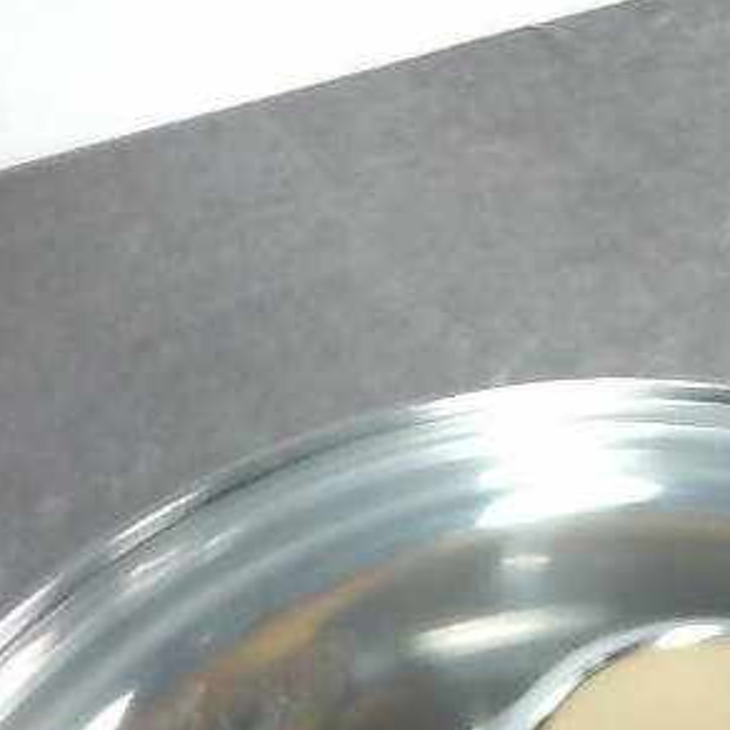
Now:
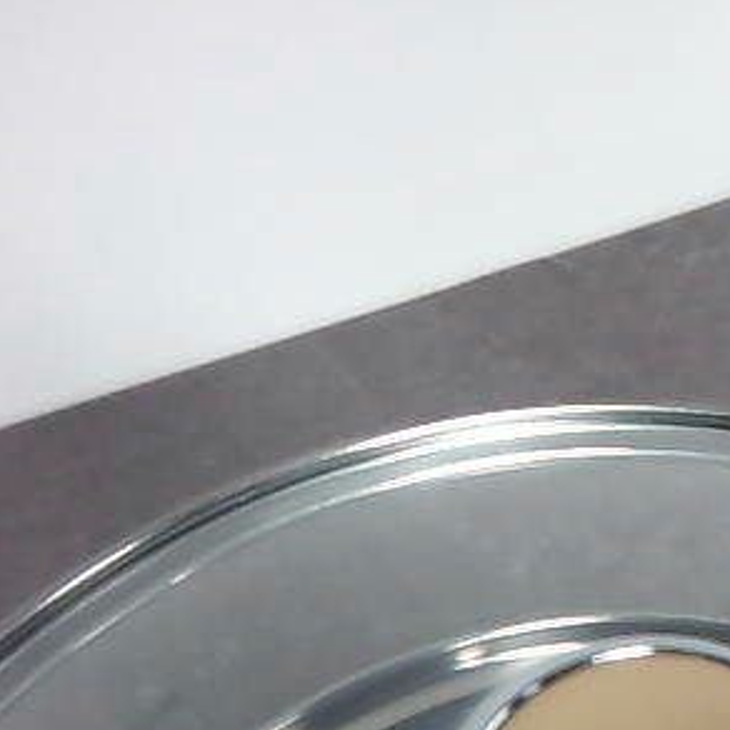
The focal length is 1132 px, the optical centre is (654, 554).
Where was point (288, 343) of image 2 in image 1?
[230, 114]
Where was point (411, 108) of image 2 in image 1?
out of view
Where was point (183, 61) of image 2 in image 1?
out of view
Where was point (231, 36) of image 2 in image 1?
out of view
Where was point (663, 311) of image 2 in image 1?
[673, 91]
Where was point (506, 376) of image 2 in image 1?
[487, 160]
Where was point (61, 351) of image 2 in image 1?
out of view
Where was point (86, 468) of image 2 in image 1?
out of view
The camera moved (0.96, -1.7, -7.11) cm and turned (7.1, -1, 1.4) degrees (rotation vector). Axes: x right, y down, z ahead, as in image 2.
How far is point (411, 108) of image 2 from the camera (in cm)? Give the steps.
Match in image 1: out of view, so can't triangulate
Estimated depth: about 61.3 cm
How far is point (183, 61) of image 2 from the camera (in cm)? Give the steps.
Match in image 1: out of view, so can't triangulate
Estimated depth: about 53.4 cm
